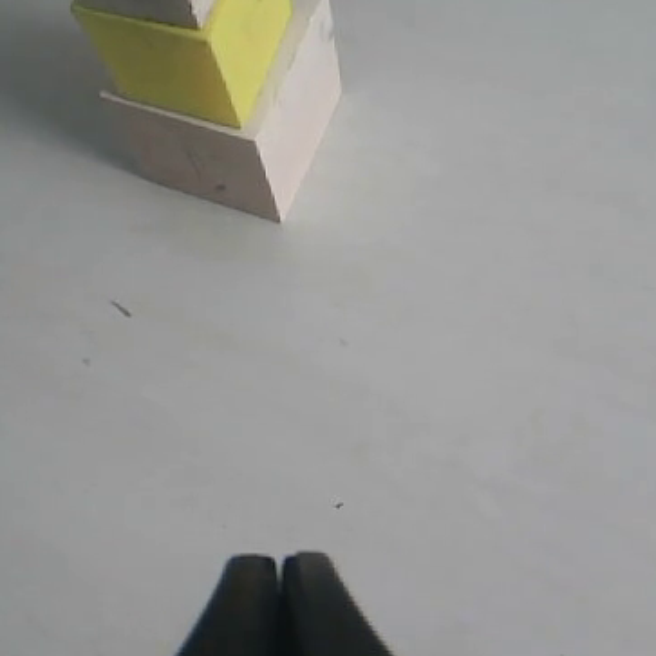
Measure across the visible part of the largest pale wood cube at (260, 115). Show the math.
Physical size ≈ 10.9 cm
Edge pixels: (152, 179), (339, 69)
Apparent size = √((339 - 152)² + (179 - 69)²) = 217 px
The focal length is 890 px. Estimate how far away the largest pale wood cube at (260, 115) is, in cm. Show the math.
Depth = focal length · physical size / apparent size = 890 · 10.9 / 217 = 44.7 cm
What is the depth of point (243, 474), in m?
0.417
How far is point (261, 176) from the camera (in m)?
0.409
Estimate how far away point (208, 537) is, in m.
0.412
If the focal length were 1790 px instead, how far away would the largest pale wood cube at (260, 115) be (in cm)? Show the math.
Depth = focal length · physical size / apparent size = 1790 · 10.9 / 217 = 89.9 cm
